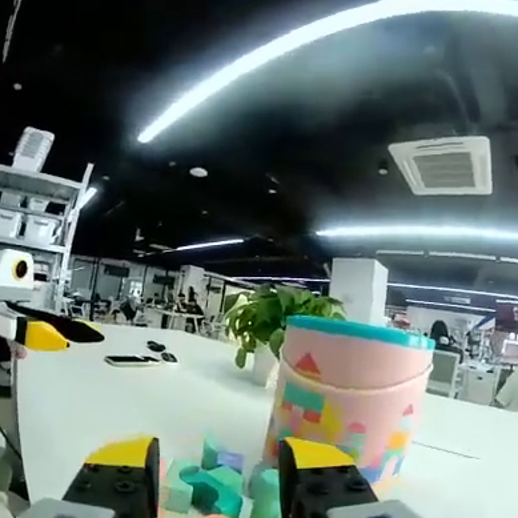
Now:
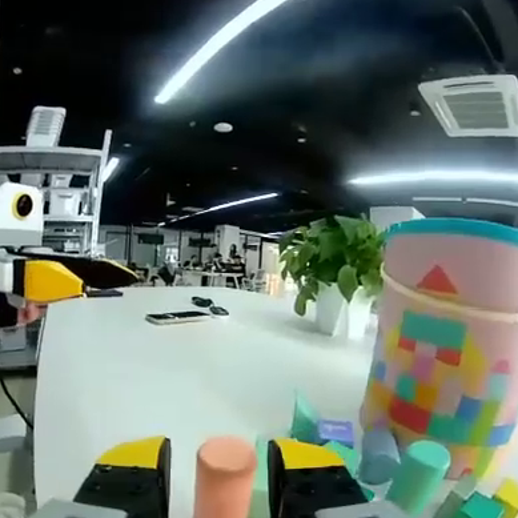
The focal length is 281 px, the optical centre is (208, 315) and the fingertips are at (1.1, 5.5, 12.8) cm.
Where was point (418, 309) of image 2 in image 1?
[294, 382]
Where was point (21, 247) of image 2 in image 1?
[17, 301]
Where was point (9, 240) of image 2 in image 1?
[8, 295]
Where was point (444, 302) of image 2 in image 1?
[310, 380]
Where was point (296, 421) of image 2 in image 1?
[205, 451]
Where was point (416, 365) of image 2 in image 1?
[291, 420]
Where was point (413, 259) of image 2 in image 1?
[295, 345]
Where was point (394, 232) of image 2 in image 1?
[289, 321]
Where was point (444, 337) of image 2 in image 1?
[309, 403]
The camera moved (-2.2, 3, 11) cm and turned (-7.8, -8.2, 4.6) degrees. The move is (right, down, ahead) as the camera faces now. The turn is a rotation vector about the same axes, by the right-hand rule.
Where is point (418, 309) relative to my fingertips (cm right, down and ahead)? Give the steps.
Match in image 1: (294, 382)
Lens distortion: too large to triangulate
Depth by eye: about 17.1 cm
Right of the camera: about 16.1 cm
Down from the camera: about -0.4 cm
Offset = (right, down, depth) - fingertips = (16.1, -0.4, 17.1) - (1.1, 5.5, 12.8) = (15.0, -5.9, 4.3) cm
Between the fingers? no
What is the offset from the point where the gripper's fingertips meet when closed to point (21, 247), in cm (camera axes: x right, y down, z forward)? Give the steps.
Match in image 1: (17, 301)
Lens distortion: too large to triangulate
Depth by eye: about 22.5 cm
Right of the camera: about -18.4 cm
Down from the camera: about -6.7 cm
Offset = (right, down, depth) - fingertips = (-18.4, -6.7, 22.5) - (1.1, 5.5, 12.8) = (-19.5, -12.2, 9.7) cm
Between the fingers? no
